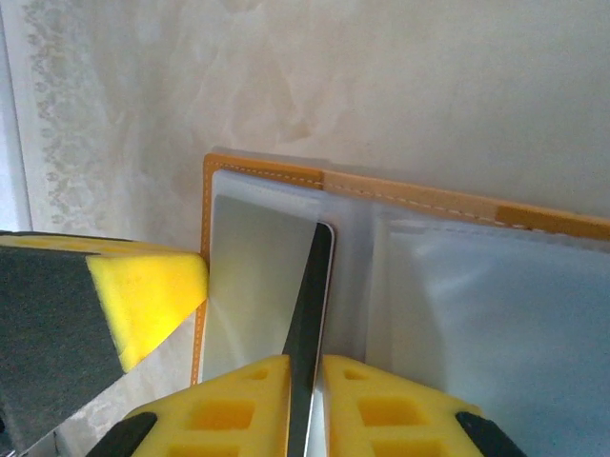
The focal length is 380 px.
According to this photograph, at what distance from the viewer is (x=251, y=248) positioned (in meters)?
0.117

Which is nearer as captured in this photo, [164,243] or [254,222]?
[254,222]

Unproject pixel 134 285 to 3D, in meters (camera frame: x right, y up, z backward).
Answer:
(-0.049, -0.015, -0.107)

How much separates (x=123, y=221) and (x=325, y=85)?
165mm

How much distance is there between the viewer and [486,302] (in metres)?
0.070

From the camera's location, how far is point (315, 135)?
3.85 inches

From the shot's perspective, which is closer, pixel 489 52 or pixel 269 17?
pixel 489 52

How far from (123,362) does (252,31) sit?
103mm

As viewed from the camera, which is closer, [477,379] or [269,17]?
[477,379]

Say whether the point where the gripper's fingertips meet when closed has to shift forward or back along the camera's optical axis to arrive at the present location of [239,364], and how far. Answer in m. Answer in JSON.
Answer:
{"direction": "forward", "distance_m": 0.034}

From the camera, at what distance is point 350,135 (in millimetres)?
90

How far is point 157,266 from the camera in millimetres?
114

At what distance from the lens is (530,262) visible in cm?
6.4

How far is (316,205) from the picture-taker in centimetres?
9.6

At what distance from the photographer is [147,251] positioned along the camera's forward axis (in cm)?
12.1

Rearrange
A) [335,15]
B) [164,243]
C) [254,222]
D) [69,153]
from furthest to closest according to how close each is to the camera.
[69,153]
[164,243]
[254,222]
[335,15]

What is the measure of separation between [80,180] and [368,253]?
0.847 ft

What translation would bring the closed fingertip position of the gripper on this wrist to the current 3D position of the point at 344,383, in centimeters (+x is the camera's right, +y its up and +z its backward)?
(0.7, 0.5, 1.9)

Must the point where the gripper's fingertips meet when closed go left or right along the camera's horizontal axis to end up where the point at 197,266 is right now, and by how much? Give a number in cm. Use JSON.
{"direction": "left", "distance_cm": 3.8}

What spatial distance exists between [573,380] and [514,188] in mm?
33

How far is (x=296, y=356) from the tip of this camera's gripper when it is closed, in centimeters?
0.5

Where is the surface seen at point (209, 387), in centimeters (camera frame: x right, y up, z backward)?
(-1.9, -3.0, -7.3)

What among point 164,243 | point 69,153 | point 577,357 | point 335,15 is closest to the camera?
point 577,357

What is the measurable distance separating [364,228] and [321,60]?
0.142 ft

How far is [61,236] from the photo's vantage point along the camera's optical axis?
0.138 metres

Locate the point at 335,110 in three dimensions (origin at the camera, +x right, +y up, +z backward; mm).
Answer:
(8, 30, -92)

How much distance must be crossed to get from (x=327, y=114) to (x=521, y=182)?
0.158ft
